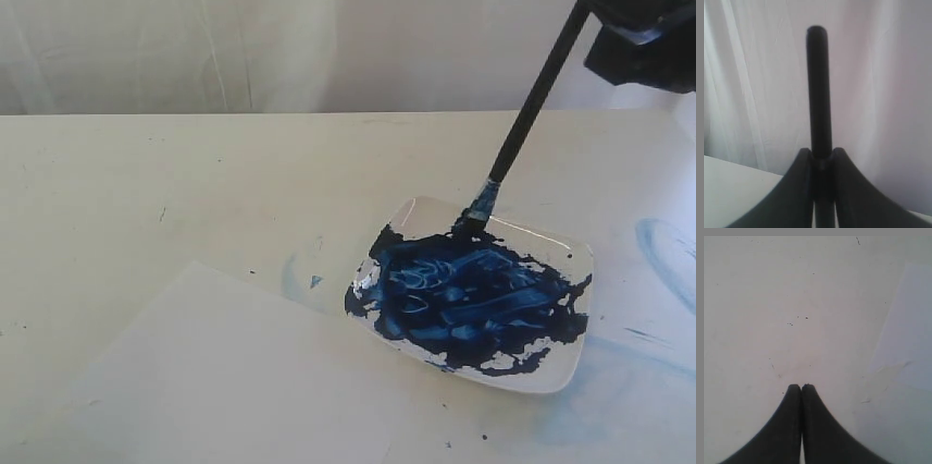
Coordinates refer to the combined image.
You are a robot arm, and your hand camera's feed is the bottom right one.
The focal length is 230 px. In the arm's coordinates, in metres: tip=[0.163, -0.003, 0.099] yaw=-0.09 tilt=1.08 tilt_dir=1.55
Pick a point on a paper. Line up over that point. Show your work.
Paper: at (920, 340)
Where the gripper would land: (815, 461)
Offset right in the image ≈ 0.125 m
Offset up in the image ≈ 0.122 m
Image right, in the arm's axes = (cos(yaw), sin(yaw)) = (cos(-0.09), sin(-0.09)) = (0.996, -0.090)
Image up, in the arm's axes = (-sin(yaw), cos(yaw)) = (0.090, 0.996)
Move = offset right × image right + offset up × image up = 0.125 × (0.996, -0.090) + 0.122 × (0.090, 0.996) = (0.135, 0.110) m
Target = tip + move = (0.163, -0.003) + (0.135, 0.110) = (0.298, 0.107) m
Length of the move = √(0.135² + 0.110²) = 0.174 m
Already lined up (within 0.02 m)? 0.174 ≥ 0.02, so no
